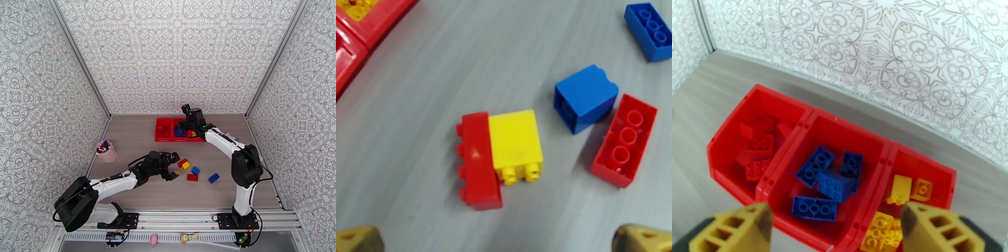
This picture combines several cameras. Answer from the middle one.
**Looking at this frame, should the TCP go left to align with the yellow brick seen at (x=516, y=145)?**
No.

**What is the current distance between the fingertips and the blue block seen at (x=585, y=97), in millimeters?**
About 135 mm.

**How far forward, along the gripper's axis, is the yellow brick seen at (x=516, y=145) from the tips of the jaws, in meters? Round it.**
About 0.09 m.

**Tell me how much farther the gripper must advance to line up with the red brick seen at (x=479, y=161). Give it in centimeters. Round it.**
About 9 cm.

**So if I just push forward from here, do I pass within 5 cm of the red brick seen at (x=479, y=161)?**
Yes.

